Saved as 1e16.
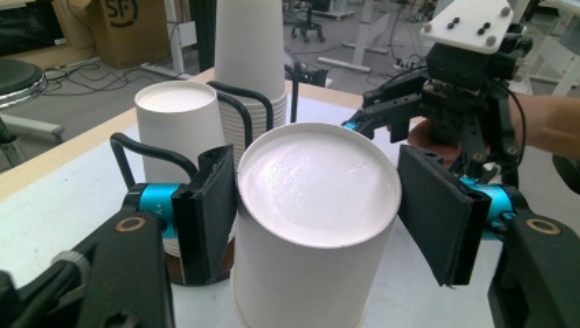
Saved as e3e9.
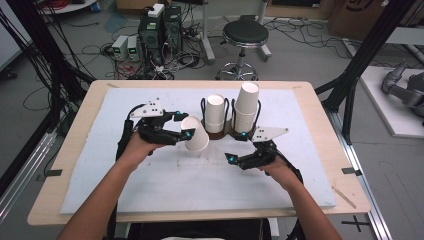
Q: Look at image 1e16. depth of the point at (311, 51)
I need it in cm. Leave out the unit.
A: 302.9
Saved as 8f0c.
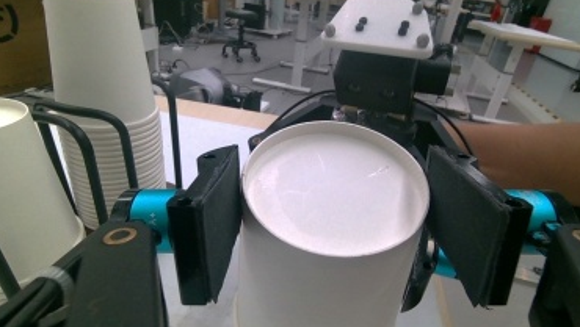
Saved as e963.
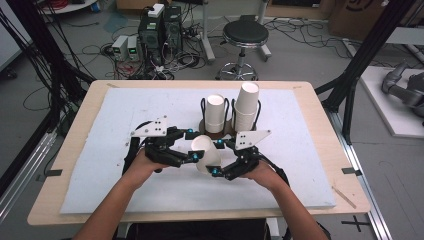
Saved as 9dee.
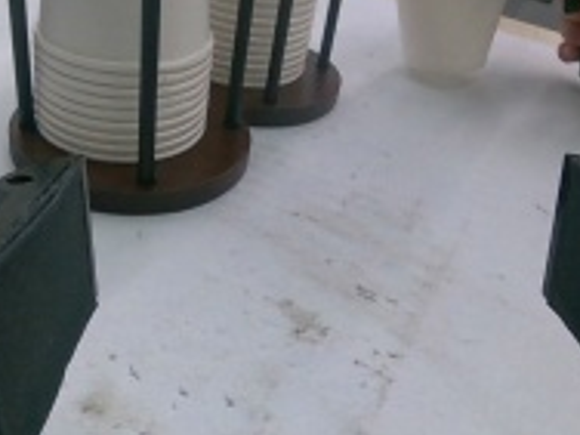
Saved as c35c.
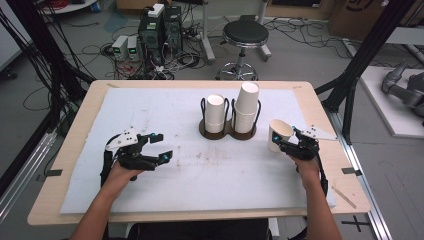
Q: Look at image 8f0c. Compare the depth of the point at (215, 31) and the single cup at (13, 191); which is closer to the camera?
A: single cup at (13, 191)
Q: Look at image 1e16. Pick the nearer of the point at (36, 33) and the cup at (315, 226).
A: cup at (315, 226)
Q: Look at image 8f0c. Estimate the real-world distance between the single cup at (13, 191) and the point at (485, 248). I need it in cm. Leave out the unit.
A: 21.7
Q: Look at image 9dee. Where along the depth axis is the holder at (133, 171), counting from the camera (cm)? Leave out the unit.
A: 26.9
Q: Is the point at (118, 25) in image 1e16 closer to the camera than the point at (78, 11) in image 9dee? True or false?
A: False
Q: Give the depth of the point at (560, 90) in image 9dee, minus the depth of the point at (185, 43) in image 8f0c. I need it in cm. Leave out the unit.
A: -327.4
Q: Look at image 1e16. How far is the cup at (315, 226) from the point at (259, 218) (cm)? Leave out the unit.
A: 1.6
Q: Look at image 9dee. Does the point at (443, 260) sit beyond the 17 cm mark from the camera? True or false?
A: True
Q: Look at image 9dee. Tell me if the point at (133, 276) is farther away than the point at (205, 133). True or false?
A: False
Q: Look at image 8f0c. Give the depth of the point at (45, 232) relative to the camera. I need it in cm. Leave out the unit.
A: 20.2
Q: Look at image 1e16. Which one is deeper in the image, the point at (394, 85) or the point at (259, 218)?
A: point at (394, 85)
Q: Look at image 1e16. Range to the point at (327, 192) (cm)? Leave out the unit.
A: 9.2
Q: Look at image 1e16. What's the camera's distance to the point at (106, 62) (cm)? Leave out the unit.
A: 238.8
